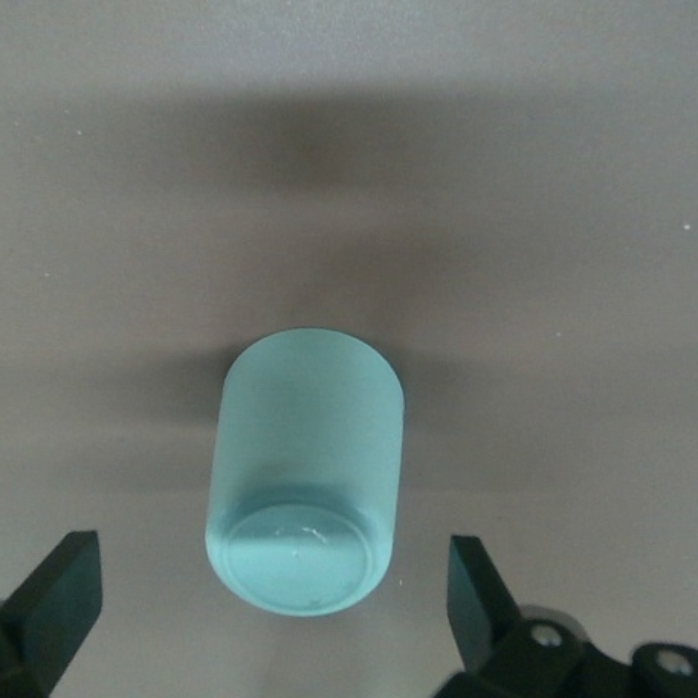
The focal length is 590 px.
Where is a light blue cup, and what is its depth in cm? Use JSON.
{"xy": [307, 446], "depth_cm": 18.2}
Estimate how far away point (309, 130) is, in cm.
20.1
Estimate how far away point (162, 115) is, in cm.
20.1
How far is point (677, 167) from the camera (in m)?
0.20
